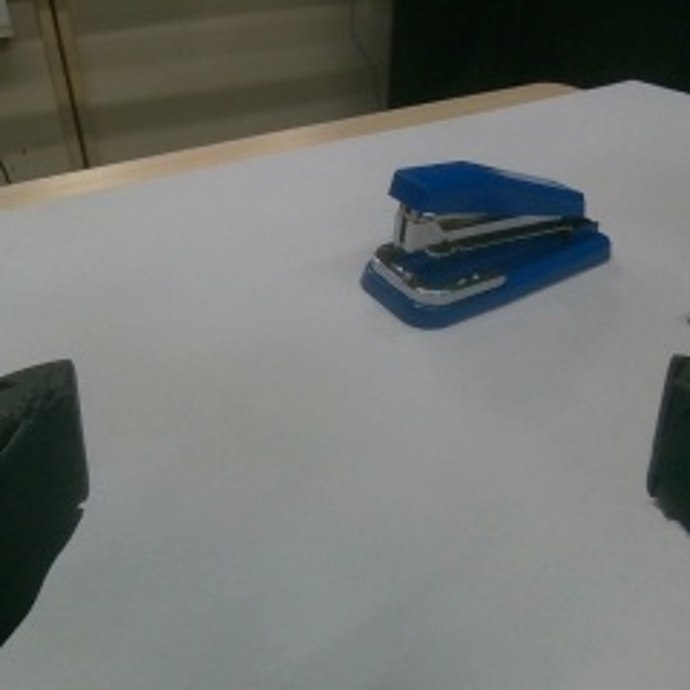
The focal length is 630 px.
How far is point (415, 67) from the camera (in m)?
1.535
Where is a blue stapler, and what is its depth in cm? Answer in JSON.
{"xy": [495, 237], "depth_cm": 29.9}
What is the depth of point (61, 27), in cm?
129.4
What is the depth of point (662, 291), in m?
0.308
